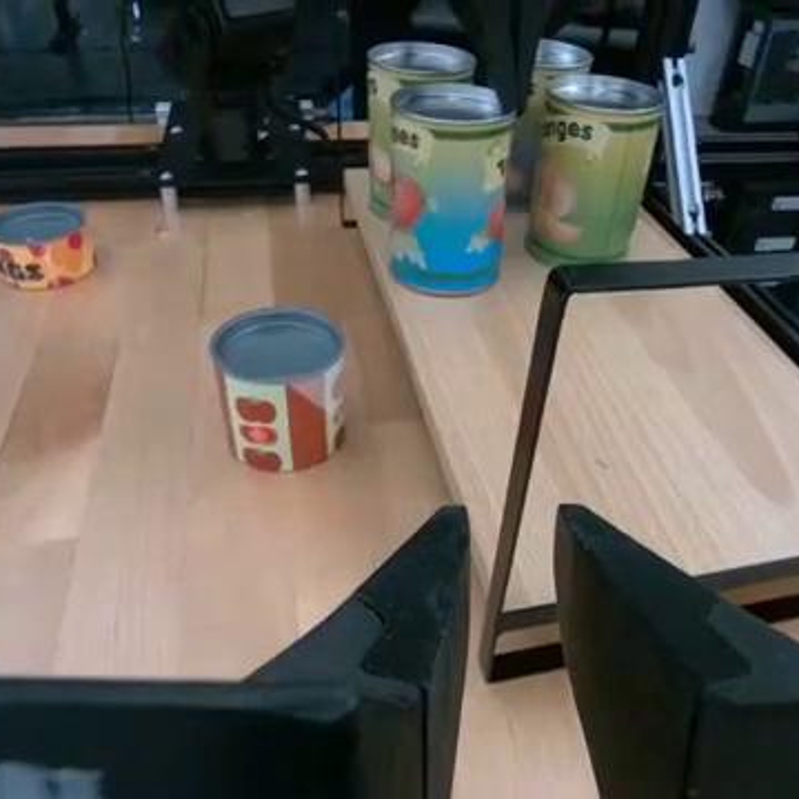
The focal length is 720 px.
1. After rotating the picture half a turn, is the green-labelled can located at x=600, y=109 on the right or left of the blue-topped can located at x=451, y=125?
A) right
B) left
B)
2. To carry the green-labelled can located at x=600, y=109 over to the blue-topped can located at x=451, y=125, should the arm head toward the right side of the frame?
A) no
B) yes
A)
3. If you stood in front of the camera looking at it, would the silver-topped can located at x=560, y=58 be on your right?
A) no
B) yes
A)
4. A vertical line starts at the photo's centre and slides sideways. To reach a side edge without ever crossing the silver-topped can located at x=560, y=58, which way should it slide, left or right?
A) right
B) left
B)
